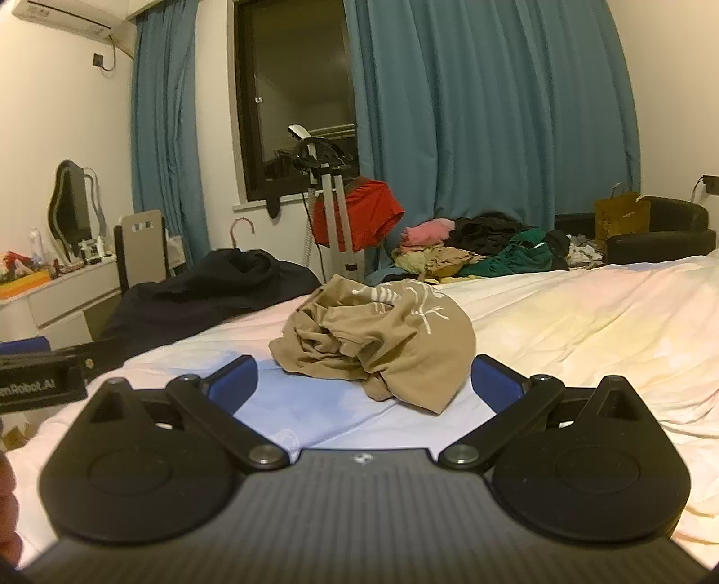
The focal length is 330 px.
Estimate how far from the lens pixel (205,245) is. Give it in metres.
1.859 m
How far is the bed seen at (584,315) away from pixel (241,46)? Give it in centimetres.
229.0 cm
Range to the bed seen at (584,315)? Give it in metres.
0.495 m
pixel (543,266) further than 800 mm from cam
Yes
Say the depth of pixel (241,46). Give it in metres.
1.657 m
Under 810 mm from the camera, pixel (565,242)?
No
